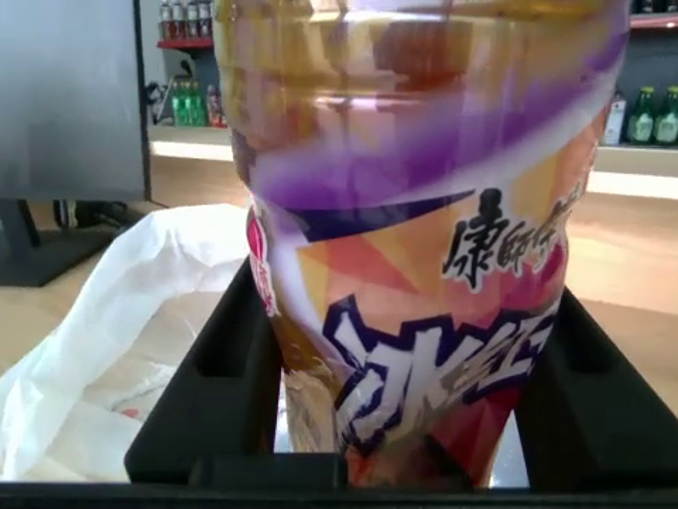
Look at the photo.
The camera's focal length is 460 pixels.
Find the depth of the bag at (89, 369). Measure in m. Roughly is fine. Leave out the unit. Answer: 0.41
Does the camera see pixel (431, 184) from a shorter distance than pixel (27, 361)? Reply YES or NO. Answer: YES
How far is the bottle at (428, 242) away from the bag at (89, 369) (m)? Roughly is fine. Leave out the unit. Answer: 0.43
Is pixel (434, 245) more remote from the camera than pixel (343, 422)? Reply YES or NO. Answer: NO
Can you tell how far the bottle at (428, 242) is from the camera (m)? Roughly is fine. Leave out the unit. Answer: 0.07
Is pixel (582, 457) less than 0.028m from the camera? Reply YES or NO. Answer: NO
distance camera pixel (240, 105)
Measure in m. Roughly is fine. Leave out the unit. Answer: 0.07
